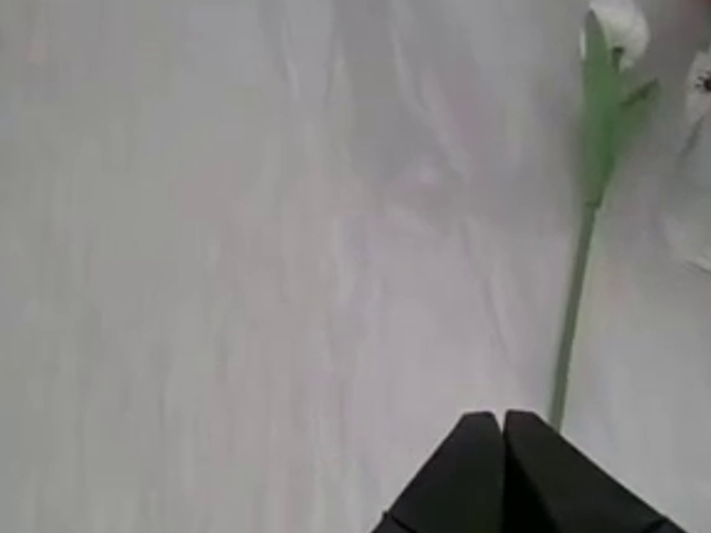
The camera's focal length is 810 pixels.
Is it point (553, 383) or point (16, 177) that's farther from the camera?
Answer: Point (16, 177)
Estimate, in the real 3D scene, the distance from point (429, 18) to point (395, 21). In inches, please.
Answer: 0.7 inches
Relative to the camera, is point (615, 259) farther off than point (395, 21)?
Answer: No
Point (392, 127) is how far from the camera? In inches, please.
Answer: 15.4 inches
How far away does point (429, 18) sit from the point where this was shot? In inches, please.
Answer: 17.2 inches
